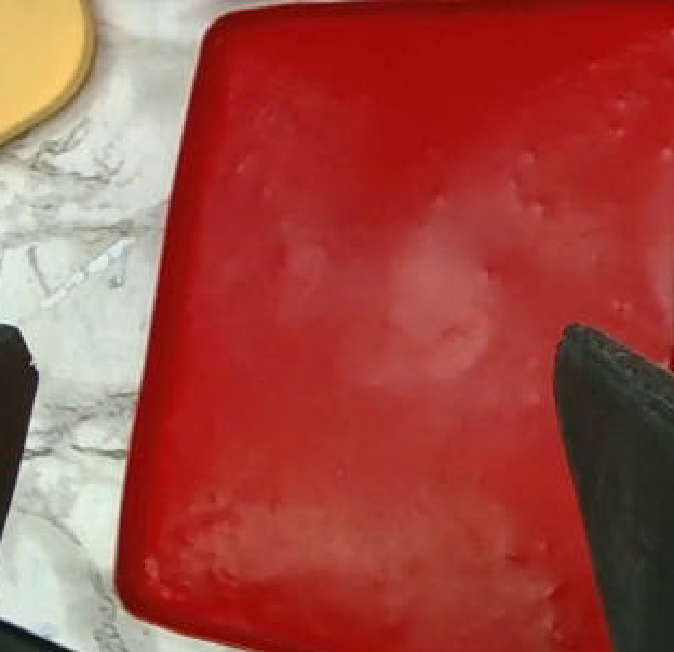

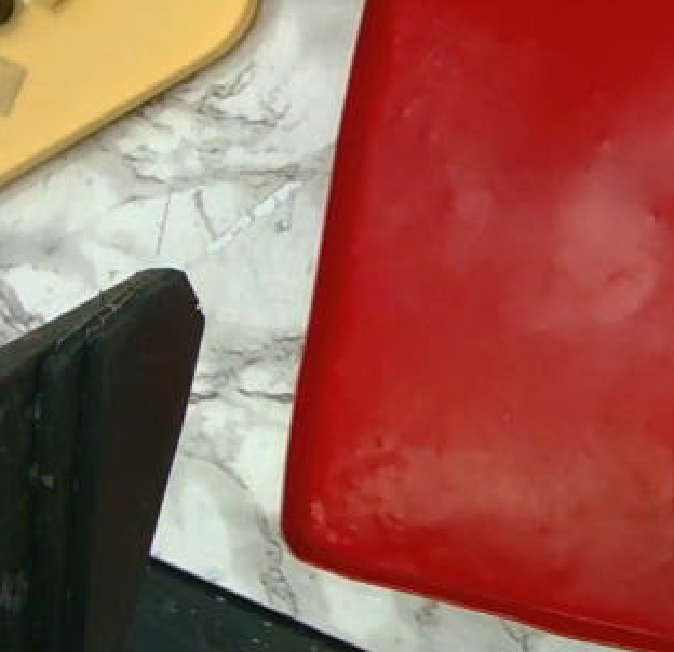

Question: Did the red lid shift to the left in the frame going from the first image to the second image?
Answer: no

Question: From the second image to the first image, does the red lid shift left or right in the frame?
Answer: left

